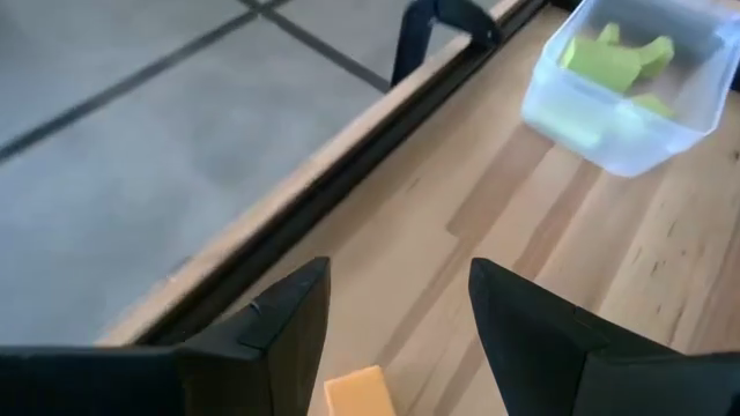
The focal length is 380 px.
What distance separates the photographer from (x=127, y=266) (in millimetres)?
1112

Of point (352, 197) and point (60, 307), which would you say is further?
point (60, 307)

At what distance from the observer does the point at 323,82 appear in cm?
155.4

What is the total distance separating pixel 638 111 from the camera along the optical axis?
259mm

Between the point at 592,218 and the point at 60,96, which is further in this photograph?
the point at 60,96

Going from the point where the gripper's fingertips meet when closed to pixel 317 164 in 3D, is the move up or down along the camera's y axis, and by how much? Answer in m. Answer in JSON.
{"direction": "up", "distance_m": 0.054}

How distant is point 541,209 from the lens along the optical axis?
285mm

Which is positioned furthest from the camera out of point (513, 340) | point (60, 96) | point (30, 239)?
point (60, 96)

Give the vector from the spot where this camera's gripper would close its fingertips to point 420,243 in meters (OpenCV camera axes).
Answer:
(0.024, 0.003, 0.155)

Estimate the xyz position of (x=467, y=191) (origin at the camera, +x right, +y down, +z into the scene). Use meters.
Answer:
(0.073, -0.016, 0.289)

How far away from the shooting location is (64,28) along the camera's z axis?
163.9 centimetres

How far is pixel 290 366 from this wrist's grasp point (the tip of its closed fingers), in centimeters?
5.0

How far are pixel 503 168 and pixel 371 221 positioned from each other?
0.119 meters

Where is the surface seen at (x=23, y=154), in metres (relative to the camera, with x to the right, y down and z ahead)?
(-1.219, -0.201, 1.295)

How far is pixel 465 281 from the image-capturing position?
0.828 ft

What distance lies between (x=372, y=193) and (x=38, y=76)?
1.875 m

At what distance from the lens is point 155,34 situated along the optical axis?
166.0 cm

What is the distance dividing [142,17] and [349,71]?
1.015 metres

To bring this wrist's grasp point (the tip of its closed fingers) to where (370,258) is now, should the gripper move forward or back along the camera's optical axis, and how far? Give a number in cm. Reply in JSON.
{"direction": "forward", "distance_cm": 14.7}

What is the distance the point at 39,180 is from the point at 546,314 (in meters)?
1.649

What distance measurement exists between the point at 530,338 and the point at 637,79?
15.62 inches

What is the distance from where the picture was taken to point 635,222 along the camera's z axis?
284mm

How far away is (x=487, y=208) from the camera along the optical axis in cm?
28.2

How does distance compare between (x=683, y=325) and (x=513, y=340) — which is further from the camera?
(x=683, y=325)

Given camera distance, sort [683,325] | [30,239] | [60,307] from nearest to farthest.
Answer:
[683,325]
[60,307]
[30,239]

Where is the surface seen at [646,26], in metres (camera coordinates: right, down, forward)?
(0.269, -0.182, 0.363)

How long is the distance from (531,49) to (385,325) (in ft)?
1.044
